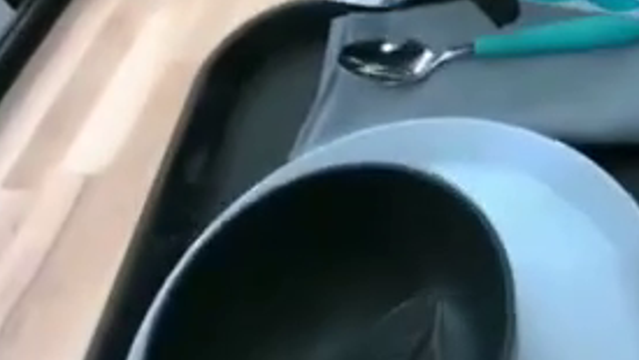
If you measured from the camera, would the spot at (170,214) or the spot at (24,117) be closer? the spot at (170,214)
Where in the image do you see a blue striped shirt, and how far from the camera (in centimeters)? I can't find the blue striped shirt in this picture.
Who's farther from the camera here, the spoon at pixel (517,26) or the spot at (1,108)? the spot at (1,108)
